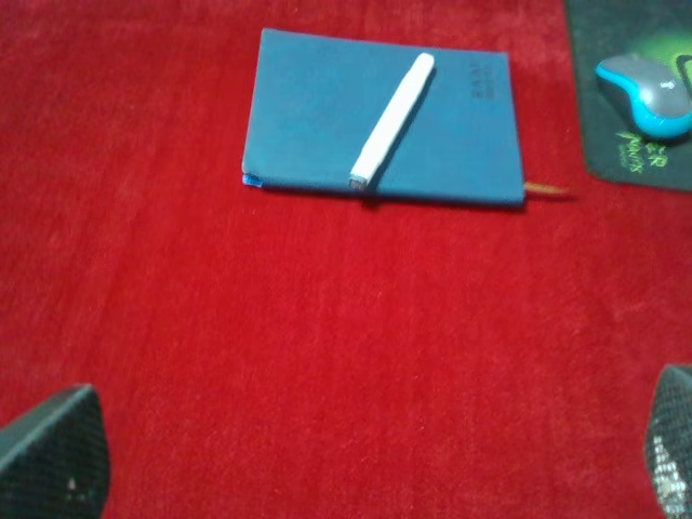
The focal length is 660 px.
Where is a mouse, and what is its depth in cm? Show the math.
Location: (648, 96)
Edges: (630, 108), (674, 74)
Span in the image = sqrt((674 - 630)^2 + (108 - 74)^2) = 56 px
Real span ≈ 4.8 cm
Depth = focal length * real span / span in the image = 660 * 4.8 / 56 = 56.6 cm
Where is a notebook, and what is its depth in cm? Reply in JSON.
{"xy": [325, 120], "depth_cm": 51.5}
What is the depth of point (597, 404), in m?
0.419
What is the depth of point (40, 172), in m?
0.486
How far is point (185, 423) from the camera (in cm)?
39.2
